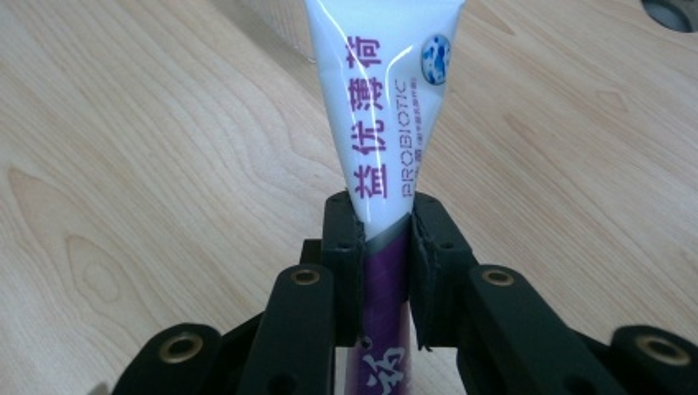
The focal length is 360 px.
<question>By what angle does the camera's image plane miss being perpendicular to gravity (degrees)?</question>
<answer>18</answer>
